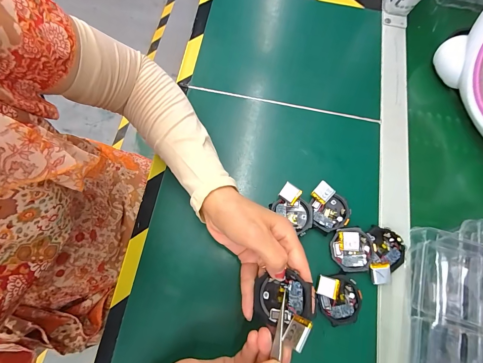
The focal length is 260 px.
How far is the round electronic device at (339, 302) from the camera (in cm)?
30.0
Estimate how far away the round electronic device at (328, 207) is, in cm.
32.7
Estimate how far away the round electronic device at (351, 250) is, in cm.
31.3
